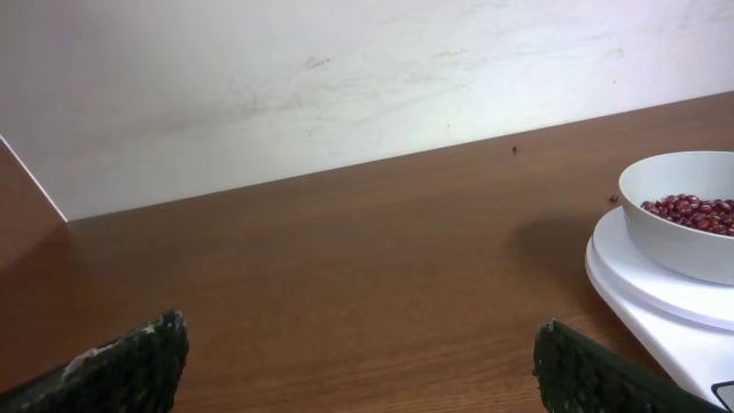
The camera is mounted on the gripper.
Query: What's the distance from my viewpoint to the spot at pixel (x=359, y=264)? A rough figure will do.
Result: 40 cm
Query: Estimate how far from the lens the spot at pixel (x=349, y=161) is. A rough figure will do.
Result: 63 cm
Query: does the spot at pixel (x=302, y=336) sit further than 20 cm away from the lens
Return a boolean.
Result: true
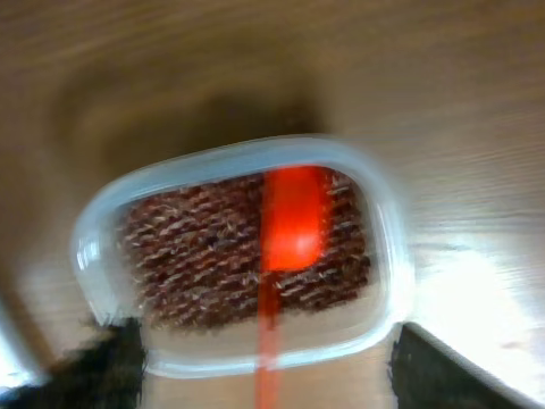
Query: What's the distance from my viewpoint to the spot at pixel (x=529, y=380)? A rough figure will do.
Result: 28 cm
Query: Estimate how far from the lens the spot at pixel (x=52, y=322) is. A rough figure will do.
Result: 29 cm
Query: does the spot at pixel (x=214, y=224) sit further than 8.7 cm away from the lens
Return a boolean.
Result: true
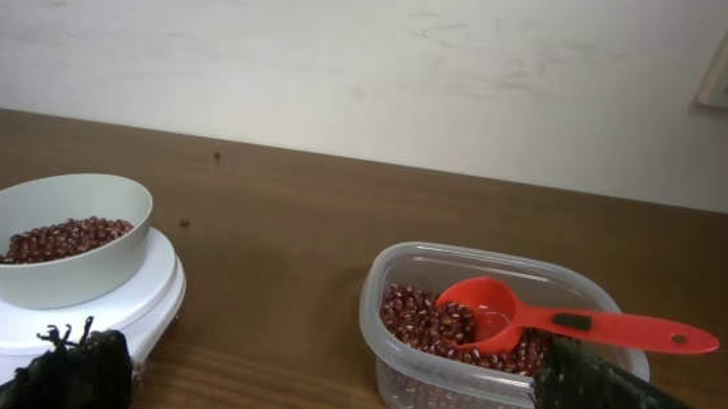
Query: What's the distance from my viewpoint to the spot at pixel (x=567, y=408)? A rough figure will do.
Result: 9 cm
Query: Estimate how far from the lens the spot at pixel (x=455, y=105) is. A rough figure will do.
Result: 57 cm
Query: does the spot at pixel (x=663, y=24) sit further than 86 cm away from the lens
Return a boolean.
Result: false
